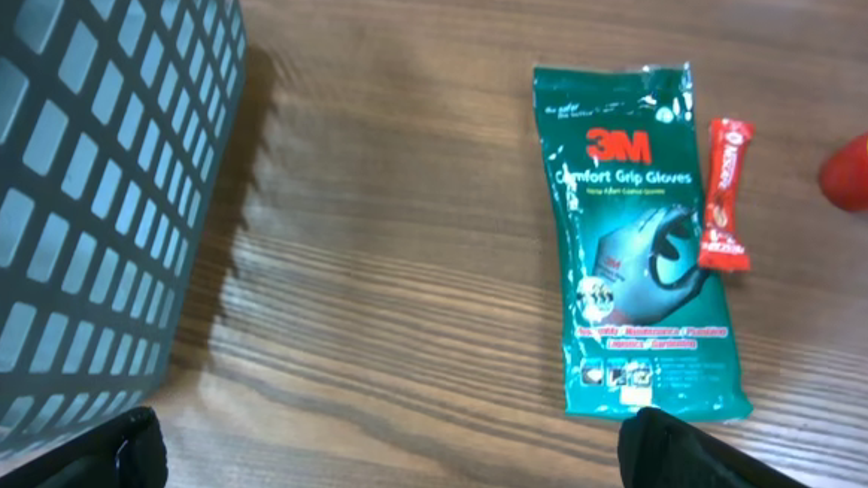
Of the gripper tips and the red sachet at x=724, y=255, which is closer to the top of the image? The red sachet at x=724, y=255.
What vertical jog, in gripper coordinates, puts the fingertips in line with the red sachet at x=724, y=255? 84 millimetres down.
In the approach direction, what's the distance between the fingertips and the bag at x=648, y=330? 226 millimetres.
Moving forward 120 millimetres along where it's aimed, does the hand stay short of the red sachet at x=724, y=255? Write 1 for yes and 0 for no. 1
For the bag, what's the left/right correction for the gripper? 182 millimetres right.
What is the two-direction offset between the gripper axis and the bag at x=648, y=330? 182 millimetres right; 129 millimetres down.
